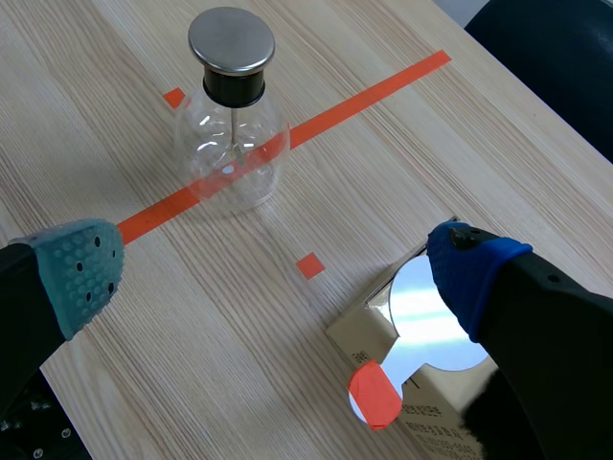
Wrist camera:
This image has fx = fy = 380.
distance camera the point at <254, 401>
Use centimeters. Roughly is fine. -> 28 centimeters.
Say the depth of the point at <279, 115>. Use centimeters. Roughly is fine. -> 29 centimeters.
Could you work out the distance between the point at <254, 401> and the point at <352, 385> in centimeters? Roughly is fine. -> 12 centimeters.
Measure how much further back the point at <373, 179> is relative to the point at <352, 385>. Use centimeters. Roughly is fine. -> 18 centimeters.
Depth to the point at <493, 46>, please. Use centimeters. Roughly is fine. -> 51 centimeters.
